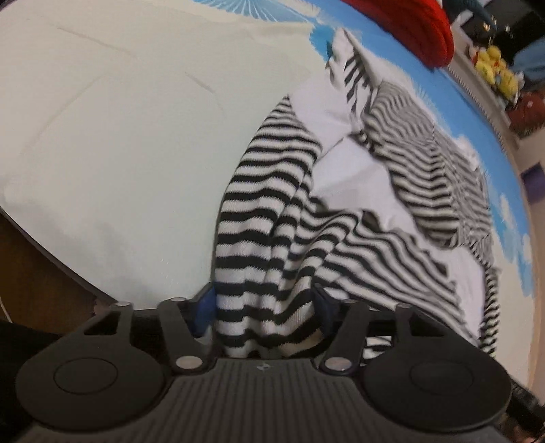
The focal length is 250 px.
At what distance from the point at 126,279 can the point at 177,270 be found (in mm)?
39

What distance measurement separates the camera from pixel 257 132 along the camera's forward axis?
234mm

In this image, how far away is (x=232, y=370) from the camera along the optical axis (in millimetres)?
57

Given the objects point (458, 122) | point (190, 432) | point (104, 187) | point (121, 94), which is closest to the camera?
point (190, 432)

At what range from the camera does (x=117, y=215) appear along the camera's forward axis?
166 millimetres

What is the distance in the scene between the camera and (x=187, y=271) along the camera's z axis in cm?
17.5

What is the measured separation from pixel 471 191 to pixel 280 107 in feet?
1.25

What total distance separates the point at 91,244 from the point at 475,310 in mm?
520

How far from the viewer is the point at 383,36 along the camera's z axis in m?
0.57

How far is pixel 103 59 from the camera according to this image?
196 millimetres

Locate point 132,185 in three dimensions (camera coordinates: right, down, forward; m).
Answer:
(-0.104, -0.033, 0.176)

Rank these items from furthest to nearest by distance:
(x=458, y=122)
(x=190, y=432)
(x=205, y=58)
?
(x=458, y=122) → (x=205, y=58) → (x=190, y=432)

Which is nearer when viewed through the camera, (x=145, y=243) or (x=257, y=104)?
(x=145, y=243)

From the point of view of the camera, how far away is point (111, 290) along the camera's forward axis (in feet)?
0.49

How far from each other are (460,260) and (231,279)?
1.161ft

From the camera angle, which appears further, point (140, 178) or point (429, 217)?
point (429, 217)

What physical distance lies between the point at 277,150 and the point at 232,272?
11.9cm

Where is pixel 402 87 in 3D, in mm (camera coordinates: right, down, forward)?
(225, -231, 327)

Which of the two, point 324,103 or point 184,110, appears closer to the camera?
point 184,110

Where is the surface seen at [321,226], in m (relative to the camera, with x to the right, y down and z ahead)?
(0.047, -0.001, 0.213)

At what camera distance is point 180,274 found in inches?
6.78

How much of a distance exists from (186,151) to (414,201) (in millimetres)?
260

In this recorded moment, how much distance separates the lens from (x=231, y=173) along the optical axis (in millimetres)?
212
